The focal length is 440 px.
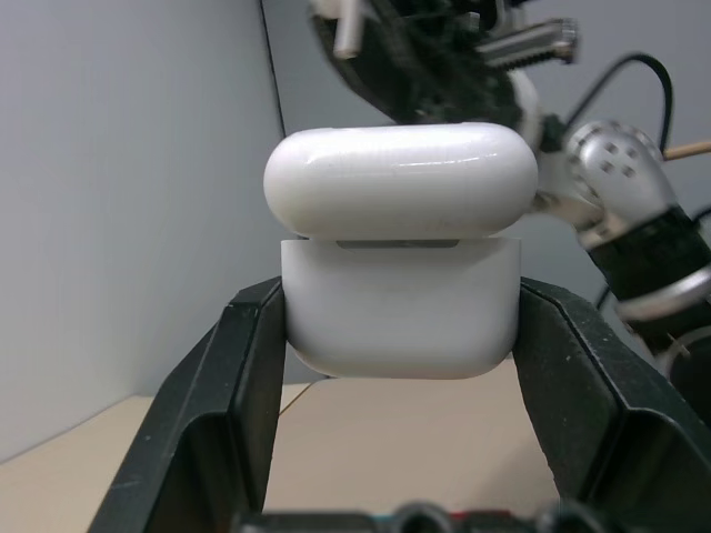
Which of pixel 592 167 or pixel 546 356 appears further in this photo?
pixel 592 167

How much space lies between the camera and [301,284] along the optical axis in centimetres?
9.0

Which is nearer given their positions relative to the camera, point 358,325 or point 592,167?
point 358,325

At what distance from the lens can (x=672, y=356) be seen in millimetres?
270

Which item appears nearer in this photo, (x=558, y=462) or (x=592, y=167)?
(x=558, y=462)

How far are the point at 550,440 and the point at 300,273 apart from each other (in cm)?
5.5

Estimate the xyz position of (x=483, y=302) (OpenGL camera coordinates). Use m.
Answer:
(0.025, -0.007, -0.085)

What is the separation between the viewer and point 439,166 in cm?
7.4

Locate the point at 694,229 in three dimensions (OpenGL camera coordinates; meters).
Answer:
(0.206, 0.024, -0.262)

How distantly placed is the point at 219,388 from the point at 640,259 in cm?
28.5

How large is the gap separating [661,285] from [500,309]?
24.3cm

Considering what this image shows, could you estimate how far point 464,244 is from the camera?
0.280 feet

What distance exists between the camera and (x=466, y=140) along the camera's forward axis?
7.5cm

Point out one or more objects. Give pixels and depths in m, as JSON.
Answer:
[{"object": "white case", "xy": [402, 250], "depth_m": 0.087}]

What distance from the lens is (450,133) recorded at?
0.076 m

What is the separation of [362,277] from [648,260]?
0.252m

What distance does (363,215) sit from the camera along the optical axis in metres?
0.078

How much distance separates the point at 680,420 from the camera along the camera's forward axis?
0.057 meters
